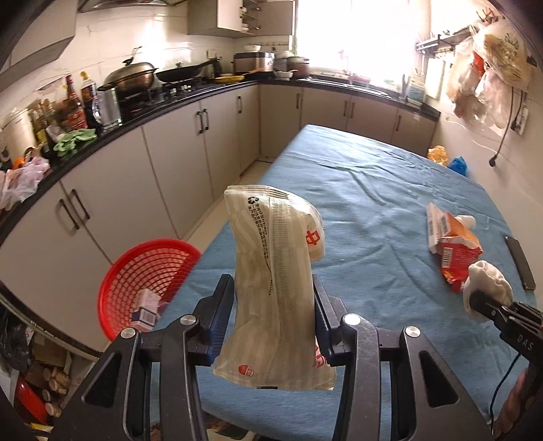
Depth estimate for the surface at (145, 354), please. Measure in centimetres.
~6.1 cm
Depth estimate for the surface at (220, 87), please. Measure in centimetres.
~100.0 cm
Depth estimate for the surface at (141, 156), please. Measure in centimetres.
~69.6 cm
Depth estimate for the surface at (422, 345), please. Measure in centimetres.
~5.4 cm
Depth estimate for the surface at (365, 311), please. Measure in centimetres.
~19.0 cm
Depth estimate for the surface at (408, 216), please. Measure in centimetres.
~30.4 cm
